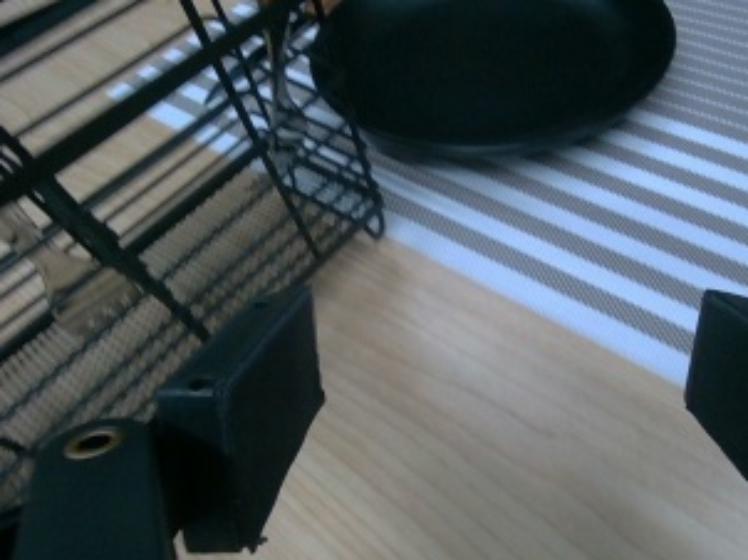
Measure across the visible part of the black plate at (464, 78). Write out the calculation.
Physical span: about 18.8 cm
Opposite edges: (315, 78), (660, 78)
Span in pixels = 660 - 315 = 345 px
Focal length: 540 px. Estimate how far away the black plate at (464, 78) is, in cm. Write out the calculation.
Distance = focal length * physical span / span in pixels = 540 * 18.8 / 345 = 29.4 cm
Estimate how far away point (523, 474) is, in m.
0.201
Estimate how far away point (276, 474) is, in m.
0.081
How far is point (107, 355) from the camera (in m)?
0.247
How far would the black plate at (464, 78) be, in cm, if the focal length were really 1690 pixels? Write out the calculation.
Distance = focal length * physical span / span in pixels = 1690 * 18.8 / 345 = 92.1 cm
